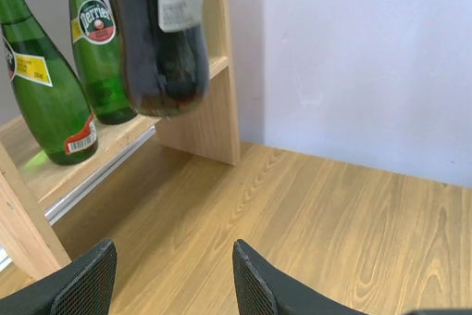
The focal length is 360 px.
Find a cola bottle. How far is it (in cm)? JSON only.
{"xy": [157, 8], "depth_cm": 21.0}
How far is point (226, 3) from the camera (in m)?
0.520
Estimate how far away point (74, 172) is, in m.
0.395
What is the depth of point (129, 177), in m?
0.737
